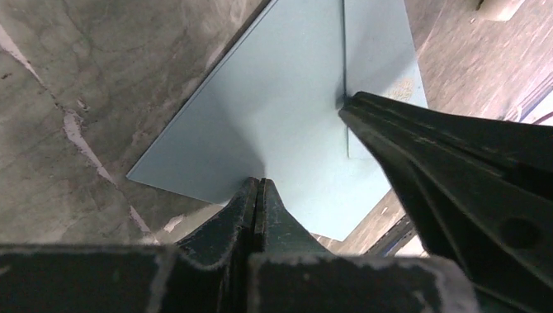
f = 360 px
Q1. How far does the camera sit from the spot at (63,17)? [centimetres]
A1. About 7.0 cm.

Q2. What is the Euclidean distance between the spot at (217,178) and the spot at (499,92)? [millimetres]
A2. About 359 mm.

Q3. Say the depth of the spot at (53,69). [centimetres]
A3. About 7.4 cm.

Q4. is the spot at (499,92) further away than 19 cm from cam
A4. Yes.

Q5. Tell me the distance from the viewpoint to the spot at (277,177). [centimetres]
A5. About 16.3 cm.

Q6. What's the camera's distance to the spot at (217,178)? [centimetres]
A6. About 13.5 cm.

